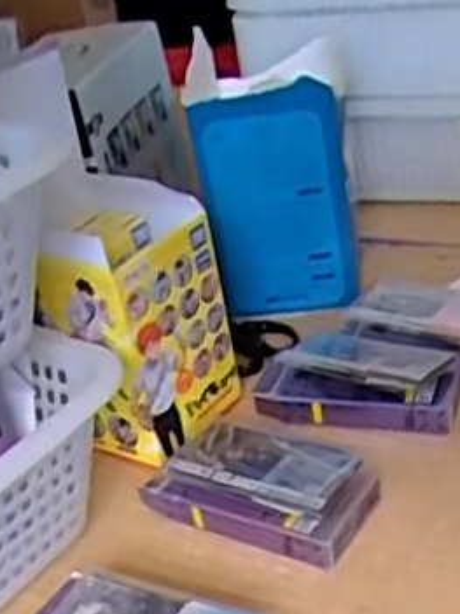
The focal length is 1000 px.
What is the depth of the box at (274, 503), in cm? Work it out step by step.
Endpoints: (171, 459), (365, 521)
Physical size ≈ 11.4 cm
Size in the image = √((365 − 171)² + (521 − 459)²) = 204 px
Distance = focal length × physical size ÷ size in the image = 1000 × 11.4 ÷ 204 = 55.9 cm
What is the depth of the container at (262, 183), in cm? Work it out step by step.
Endpoints: (257, 93), (305, 312)
Physical size ≈ 16.0 cm
Size in the image = √((305 − 257)² + (312 − 93)²) = 224 px
Distance = focal length × physical size ÷ size in the image = 1000 × 16.0 ÷ 224 = 71.4 cm
